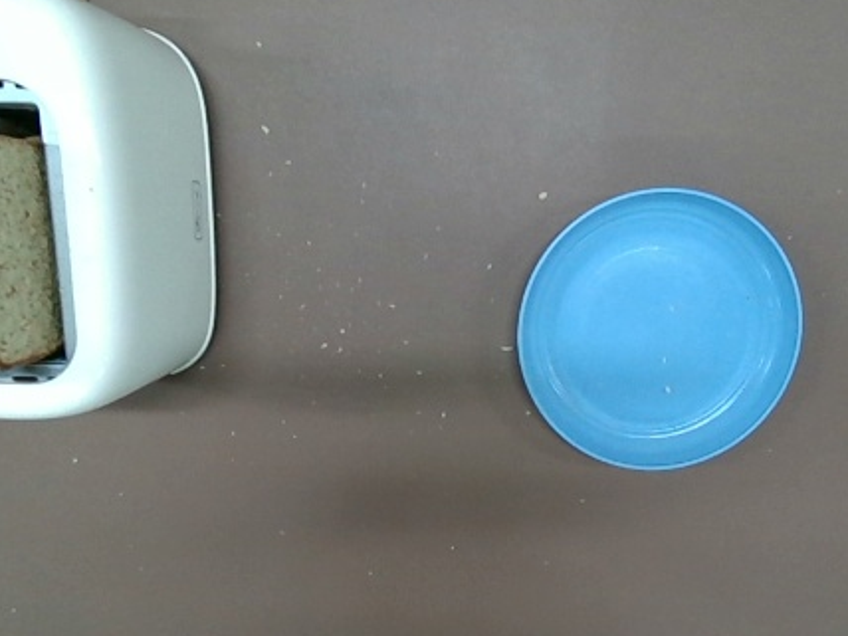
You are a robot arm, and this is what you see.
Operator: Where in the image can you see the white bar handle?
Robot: white bar handle not found
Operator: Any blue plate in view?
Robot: yes
